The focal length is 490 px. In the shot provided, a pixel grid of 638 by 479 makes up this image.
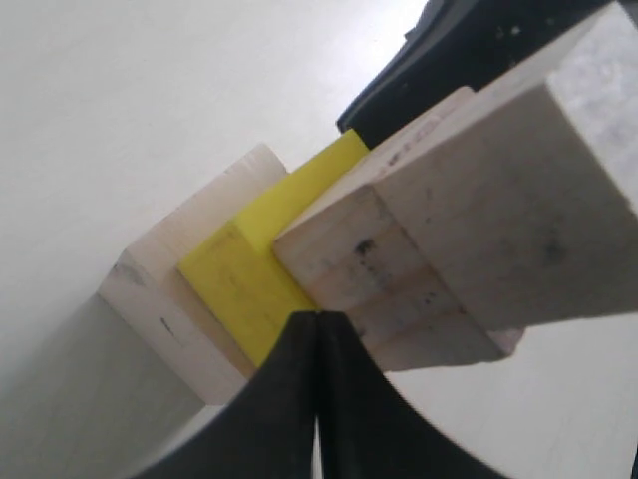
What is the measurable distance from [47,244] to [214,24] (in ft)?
0.598

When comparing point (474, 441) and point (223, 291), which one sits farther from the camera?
point (474, 441)

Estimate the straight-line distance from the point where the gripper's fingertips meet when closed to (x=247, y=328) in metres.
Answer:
0.062

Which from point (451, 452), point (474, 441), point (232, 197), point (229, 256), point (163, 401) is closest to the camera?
point (451, 452)

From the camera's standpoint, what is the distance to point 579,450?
37.7 cm

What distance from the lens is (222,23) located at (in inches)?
13.29

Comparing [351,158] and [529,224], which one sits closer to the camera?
[529,224]

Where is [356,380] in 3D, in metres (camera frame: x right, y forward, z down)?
(0.007, 0.085, 0.028)

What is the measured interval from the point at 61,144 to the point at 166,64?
0.084 meters

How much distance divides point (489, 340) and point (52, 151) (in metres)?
0.237

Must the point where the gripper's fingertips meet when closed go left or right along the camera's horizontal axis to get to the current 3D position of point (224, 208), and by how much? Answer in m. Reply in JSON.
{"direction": "left", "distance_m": 0.040}

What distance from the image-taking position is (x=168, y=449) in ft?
0.781

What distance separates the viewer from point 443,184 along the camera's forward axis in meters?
0.089

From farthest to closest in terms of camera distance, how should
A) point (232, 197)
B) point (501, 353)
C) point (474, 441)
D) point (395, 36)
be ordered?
point (395, 36) > point (474, 441) > point (232, 197) > point (501, 353)

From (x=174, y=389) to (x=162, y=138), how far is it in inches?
5.51

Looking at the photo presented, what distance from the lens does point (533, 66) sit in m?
0.085

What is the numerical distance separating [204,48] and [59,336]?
0.643ft

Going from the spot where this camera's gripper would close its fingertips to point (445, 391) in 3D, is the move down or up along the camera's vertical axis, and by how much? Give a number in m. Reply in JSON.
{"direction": "down", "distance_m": 0.085}

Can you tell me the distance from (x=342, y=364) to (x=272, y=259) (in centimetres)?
5.5

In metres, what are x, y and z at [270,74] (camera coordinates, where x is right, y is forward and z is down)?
(-0.032, 0.345, -0.100)

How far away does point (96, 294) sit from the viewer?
0.800 feet

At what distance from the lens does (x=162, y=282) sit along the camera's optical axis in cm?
18.3

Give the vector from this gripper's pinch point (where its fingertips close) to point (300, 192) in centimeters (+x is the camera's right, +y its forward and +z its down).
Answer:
(-0.7, 3.2, -4.0)

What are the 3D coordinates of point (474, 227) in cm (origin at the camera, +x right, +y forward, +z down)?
(2.9, 9.0, 0.2)

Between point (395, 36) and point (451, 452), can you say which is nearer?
point (451, 452)

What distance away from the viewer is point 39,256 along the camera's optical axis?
237 mm

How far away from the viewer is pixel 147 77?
29.6 cm
